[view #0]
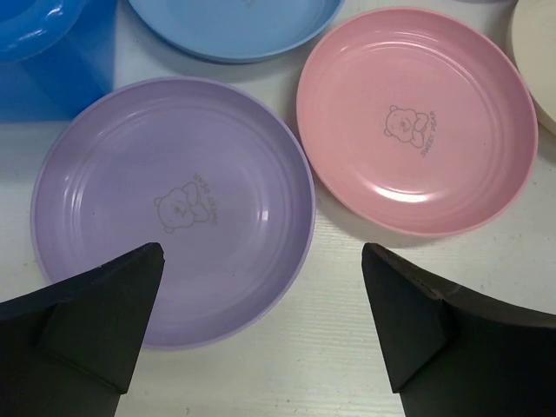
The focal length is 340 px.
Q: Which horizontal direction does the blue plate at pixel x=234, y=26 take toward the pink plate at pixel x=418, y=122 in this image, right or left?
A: right
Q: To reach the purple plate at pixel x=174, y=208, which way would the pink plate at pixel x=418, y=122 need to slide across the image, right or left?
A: left
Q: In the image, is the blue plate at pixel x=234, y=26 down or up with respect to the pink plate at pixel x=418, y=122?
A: up
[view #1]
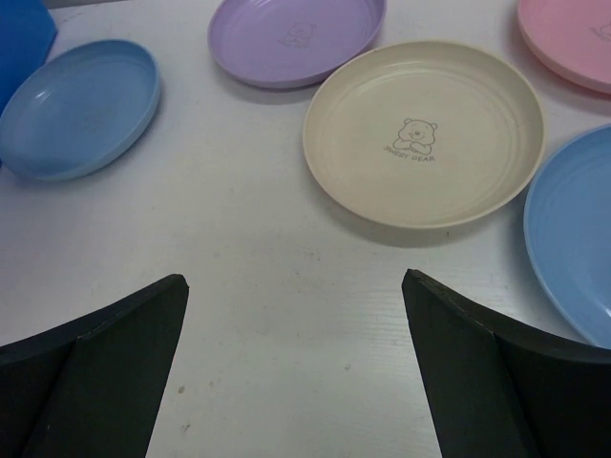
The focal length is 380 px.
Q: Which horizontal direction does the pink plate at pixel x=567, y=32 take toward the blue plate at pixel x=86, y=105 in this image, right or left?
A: left
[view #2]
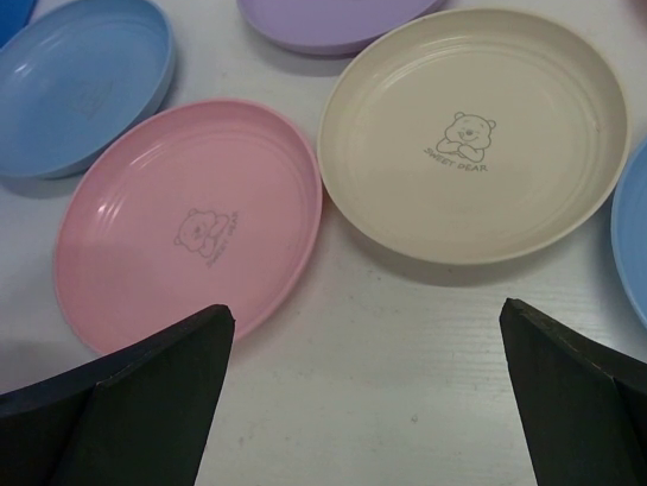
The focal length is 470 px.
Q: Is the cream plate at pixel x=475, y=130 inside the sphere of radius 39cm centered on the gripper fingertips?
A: yes
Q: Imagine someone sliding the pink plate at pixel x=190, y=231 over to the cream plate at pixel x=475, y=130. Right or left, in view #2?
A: right
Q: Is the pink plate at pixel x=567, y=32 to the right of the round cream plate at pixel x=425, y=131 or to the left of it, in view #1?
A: right
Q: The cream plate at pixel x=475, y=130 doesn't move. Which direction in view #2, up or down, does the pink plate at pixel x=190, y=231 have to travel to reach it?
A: up
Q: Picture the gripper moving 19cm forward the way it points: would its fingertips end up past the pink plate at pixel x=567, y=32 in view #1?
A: no
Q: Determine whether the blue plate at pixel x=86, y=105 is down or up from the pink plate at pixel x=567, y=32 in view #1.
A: down
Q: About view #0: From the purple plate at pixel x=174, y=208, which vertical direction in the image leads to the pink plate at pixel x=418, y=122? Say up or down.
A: up
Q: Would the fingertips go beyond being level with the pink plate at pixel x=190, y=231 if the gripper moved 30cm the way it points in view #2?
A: yes
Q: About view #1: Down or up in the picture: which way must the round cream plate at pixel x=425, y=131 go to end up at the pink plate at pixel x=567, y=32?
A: up
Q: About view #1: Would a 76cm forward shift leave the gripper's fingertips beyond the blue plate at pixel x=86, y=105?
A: yes
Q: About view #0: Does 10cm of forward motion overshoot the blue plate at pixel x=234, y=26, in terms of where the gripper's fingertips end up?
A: no
